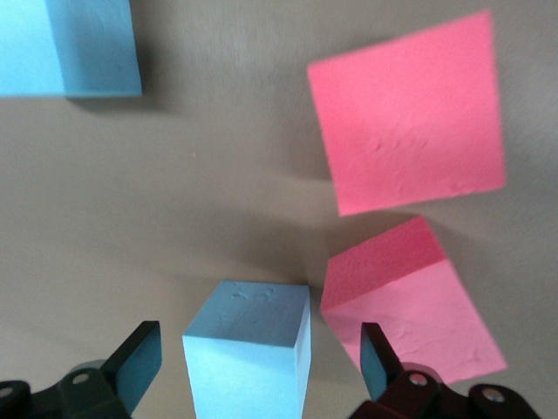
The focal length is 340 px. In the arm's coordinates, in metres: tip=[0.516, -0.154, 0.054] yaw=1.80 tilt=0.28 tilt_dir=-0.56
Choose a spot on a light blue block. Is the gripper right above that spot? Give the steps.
Light blue block: at (248, 350)
Going straight down, the gripper lands at: (277, 299)
Gap right in the picture ≈ -0.008 m
Gap up in the picture ≈ -0.011 m
Picture right, in the arm's axes = (cos(yaw), sin(yaw)) = (cos(1.80), sin(1.80)) = (-0.227, 0.974)
Picture up, in the arm's axes = (-sin(yaw), cos(yaw)) = (-0.974, -0.227)
Move = gap right * picture right + gap up * picture up = -0.008 * (-0.227, 0.974) + (-0.011) * (-0.974, -0.227) = (0.013, -0.005) m
Target = tip + move = (0.516, -0.154) + (0.013, -0.005) = (0.529, -0.159) m
Distance to move = sqrt(0.013^2 + (-0.005)^2) = 0.014 m
Lined up (within 0.02 m)? 0.014 < 0.02, so yes
